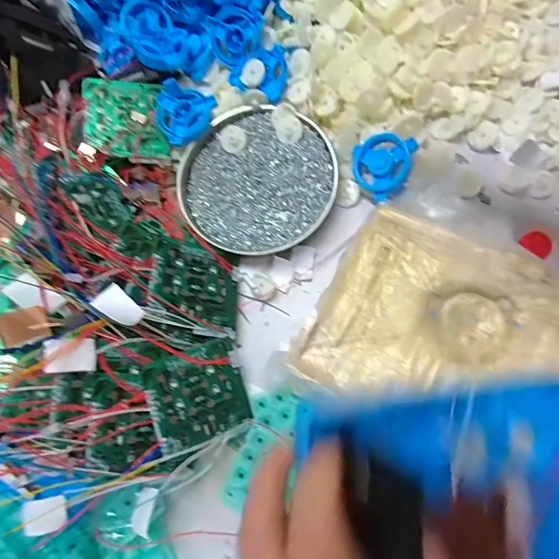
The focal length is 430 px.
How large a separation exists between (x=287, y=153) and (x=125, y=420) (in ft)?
0.825

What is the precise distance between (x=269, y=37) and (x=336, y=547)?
1.314ft

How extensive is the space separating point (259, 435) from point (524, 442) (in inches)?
6.90

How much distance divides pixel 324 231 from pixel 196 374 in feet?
0.532

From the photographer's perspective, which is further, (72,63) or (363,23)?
(72,63)

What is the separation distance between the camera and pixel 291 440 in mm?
324

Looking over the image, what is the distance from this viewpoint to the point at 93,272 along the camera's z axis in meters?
0.294

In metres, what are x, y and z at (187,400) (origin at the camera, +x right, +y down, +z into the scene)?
(-0.067, 0.088, 0.314)

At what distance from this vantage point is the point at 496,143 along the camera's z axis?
1.214ft

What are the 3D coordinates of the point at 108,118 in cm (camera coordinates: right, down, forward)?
(-15.4, -14.5, 38.8)

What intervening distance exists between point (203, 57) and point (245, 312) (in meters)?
0.254

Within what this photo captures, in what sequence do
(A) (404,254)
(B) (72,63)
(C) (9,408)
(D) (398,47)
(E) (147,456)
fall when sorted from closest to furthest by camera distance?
(C) (9,408)
(E) (147,456)
(A) (404,254)
(D) (398,47)
(B) (72,63)

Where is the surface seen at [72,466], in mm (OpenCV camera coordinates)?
(-132, 119, 275)

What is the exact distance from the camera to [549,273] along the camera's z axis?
0.302m

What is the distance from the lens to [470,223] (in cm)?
34.4

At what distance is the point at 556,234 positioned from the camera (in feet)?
1.144

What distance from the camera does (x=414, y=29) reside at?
0.363 metres

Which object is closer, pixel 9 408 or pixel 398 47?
pixel 9 408

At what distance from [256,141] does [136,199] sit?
11.8cm

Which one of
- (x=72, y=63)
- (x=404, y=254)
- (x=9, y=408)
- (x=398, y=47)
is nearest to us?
(x=9, y=408)

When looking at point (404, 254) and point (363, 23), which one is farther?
point (363, 23)

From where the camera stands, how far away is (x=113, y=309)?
0.943 ft

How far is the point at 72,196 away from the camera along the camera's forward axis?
335 millimetres
